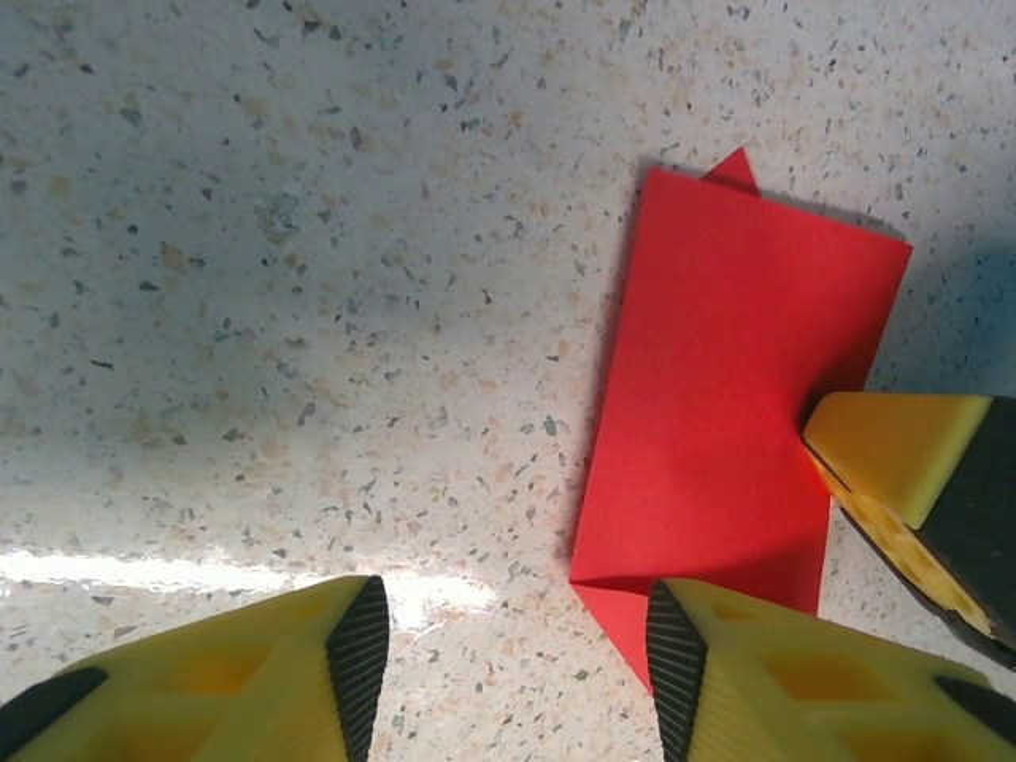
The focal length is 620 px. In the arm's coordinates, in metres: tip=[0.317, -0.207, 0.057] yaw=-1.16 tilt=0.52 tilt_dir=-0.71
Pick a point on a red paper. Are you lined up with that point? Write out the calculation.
Red paper: at (759, 300)
Spot straight below the gripper: (419, 490)
Error right in the picture ≈ 0.090 m
Error up in the picture ≈ 0.036 m
Picture right, in the arm's axes = (cos(yaw), sin(yaw)) = (cos(-1.16), sin(-1.16)) = (0.399, -0.917)
Picture up, in the arm's axes = (-sin(yaw), cos(yaw)) = (0.917, 0.399)
Move = error right · picture right + error up · picture up = 0.090 · (0.399, -0.917) + 0.036 · (0.917, 0.399) = (0.069, -0.068) m
Goal = tip + move = (0.317, -0.207) + (0.069, -0.068) = (0.386, -0.275) m
Distance to move = √(0.069² + (-0.068)²) = 0.097 m
Lined up (within 0.02 m)? 0.097 ≥ 0.02, so no
